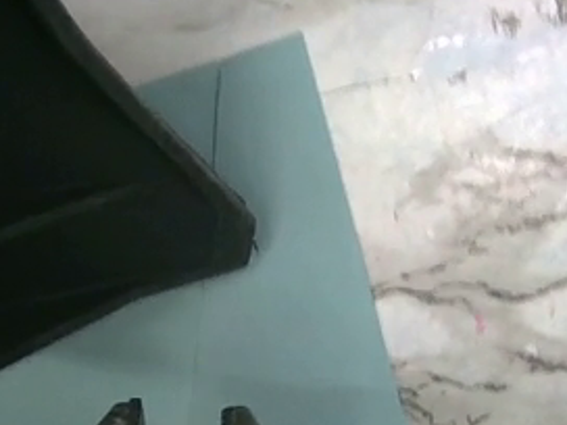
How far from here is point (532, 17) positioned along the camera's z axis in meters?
0.176

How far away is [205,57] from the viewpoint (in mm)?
180

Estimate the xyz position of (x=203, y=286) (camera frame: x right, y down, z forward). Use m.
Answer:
(-0.018, 0.017, 0.182)

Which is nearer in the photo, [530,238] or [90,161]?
[90,161]

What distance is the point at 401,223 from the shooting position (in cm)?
17.9

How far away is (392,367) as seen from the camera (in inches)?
7.09

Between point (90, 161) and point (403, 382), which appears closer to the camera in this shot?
point (90, 161)

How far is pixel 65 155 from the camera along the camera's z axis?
0.429 feet

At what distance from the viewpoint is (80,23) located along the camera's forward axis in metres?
0.182

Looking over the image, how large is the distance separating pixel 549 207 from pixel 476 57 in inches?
1.36

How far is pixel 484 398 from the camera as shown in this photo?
179 millimetres

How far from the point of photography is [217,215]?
161mm

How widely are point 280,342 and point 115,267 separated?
0.157ft

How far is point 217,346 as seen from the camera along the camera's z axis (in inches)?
7.16

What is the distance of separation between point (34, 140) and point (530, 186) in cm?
10.4

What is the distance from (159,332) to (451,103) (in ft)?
0.262

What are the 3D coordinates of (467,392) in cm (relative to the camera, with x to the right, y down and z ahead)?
(4.0, 4.0, 17.9)

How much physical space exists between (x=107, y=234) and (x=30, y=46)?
0.039 m

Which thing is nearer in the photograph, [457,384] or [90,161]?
[90,161]

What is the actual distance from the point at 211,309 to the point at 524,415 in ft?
0.237

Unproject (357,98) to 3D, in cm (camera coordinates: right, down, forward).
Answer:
(1.5, -2.3, 17.9)
